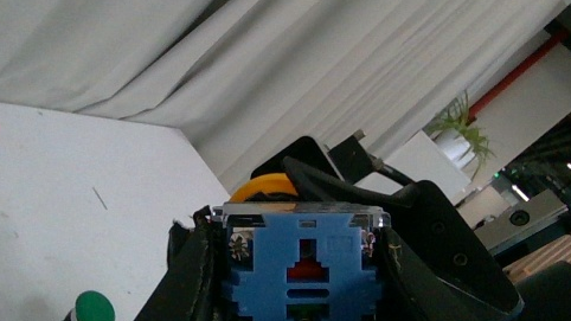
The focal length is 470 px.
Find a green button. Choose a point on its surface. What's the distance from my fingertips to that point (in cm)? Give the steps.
Where the fingertips would meet: pixel (288, 224), depth ≈ 10.2 cm
Green button: pixel (95, 313), depth ≈ 38.1 cm
Ahead = object depth - fingertip depth = 38.1 - 10.2 = 27.9 cm
Right of the fingertips ≈ -13.2 cm
Down from the fingertips ≈ 13.2 cm
Straight-line distance = √(ahead² + right² + down²) = √(27.9² + (-13.2)² + 13.2²) = 33.6 cm
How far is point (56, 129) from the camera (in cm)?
67.2
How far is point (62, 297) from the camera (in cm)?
46.8
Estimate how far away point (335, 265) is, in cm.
8.4
